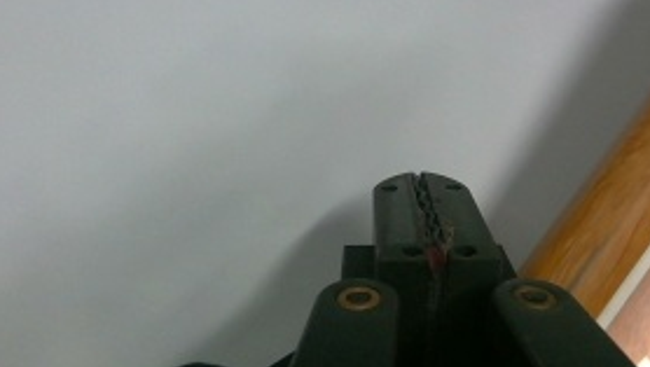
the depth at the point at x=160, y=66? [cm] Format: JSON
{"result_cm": 14.1}
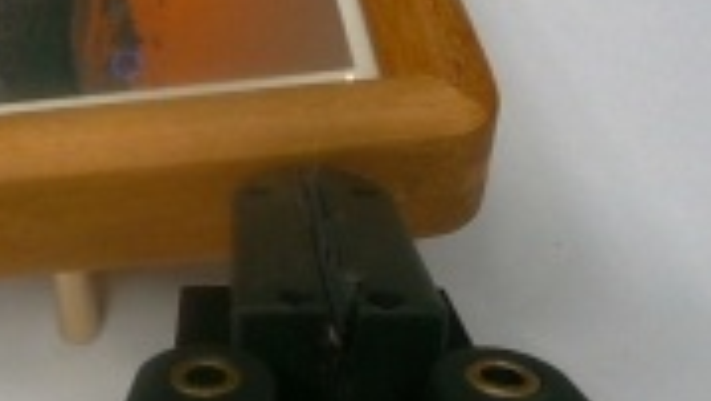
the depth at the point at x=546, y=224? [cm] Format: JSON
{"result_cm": 17.3}
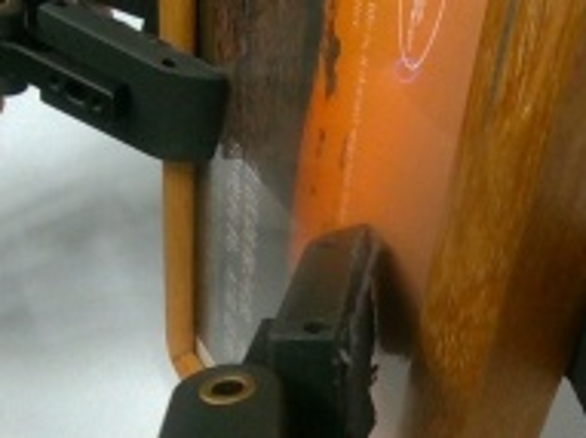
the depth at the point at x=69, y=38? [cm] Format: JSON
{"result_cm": 15.0}
